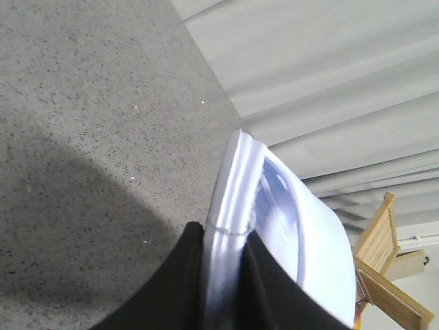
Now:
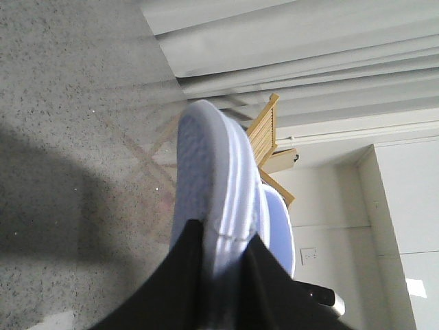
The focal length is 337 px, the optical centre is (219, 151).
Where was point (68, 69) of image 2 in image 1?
[199, 193]
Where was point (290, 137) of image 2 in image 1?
[414, 237]
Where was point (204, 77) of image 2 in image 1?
[309, 180]
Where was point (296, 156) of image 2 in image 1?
[426, 258]
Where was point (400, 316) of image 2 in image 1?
out of view
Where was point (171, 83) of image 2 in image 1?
hidden
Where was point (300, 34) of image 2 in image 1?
[409, 132]
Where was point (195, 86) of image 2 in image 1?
hidden
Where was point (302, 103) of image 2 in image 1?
[423, 199]
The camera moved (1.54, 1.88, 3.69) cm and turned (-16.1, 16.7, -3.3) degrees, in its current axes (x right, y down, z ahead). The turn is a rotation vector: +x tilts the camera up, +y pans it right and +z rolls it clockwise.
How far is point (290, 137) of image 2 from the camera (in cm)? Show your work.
Same point in image 1: (414, 237)
Lens distortion: small
Corrected for the turn = (414, 237) rotated by (16.1, -16.7, 3.3) degrees = (293, 143)
Disparity in y = 143 − 137 = 6 px, too small to triangulate
Depth by eye ≈ 141.6 cm
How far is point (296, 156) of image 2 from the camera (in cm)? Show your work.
Same point in image 1: (426, 258)
Lens distortion: small
Corrected for the turn = (426, 258) rotated by (16.1, -16.7, 3.3) degrees = (299, 160)
Disparity in y = 160 − 156 = 4 px, too small to triangulate
Depth by eye ≈ 166.8 cm
